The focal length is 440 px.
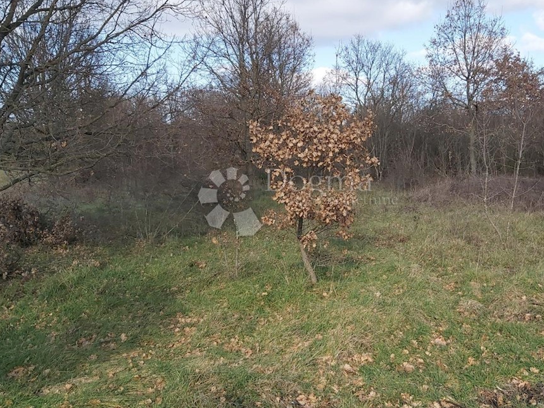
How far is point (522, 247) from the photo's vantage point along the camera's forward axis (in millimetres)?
7597

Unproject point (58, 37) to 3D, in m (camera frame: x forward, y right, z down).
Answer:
(7.90, -3.69, -2.88)

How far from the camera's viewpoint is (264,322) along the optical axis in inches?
209

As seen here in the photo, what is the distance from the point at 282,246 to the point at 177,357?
4457 millimetres

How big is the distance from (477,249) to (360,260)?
6.91ft

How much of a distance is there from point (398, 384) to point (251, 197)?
1115 centimetres

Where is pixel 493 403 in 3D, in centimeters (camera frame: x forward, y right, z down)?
(340, 174, 157)

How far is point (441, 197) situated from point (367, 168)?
9.69 metres

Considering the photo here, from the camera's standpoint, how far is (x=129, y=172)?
458 inches

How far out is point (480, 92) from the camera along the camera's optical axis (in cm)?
1906

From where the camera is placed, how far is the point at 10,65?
23.7 feet

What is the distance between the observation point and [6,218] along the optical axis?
27.9 feet

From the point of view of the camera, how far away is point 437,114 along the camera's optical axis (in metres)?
22.8

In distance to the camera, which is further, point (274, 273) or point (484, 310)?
point (274, 273)

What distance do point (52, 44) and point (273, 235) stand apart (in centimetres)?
551

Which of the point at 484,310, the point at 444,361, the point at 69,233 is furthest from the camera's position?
the point at 69,233

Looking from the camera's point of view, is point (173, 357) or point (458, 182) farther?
point (458, 182)

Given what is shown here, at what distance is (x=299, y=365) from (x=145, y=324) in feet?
7.26

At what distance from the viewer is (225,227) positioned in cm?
1171

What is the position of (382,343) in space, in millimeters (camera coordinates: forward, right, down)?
(4429, 1123, 1406)

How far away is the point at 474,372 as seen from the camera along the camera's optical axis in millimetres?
3836

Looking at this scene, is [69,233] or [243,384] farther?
[69,233]

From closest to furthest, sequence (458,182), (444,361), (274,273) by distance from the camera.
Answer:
(444,361) → (274,273) → (458,182)
